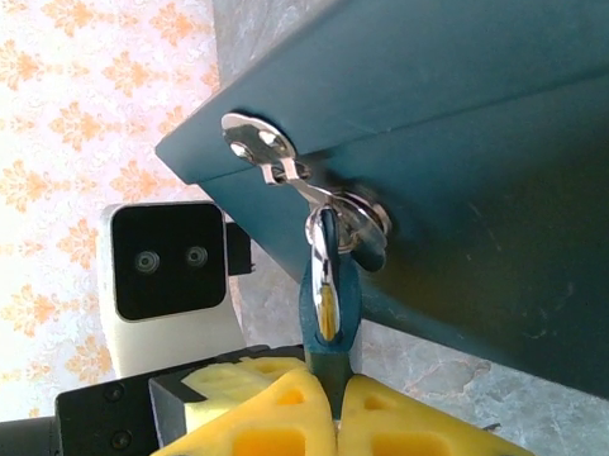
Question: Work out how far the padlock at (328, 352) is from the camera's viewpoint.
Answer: About 0.090 m.

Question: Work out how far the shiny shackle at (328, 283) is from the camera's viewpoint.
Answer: About 0.089 m.

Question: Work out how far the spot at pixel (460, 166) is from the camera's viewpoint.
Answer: About 0.061 m.

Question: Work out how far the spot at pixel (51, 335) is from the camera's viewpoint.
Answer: About 0.600 m.

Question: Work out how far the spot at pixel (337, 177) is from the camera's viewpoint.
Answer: About 0.084 m.

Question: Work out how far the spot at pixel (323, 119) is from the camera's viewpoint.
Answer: About 0.073 m.

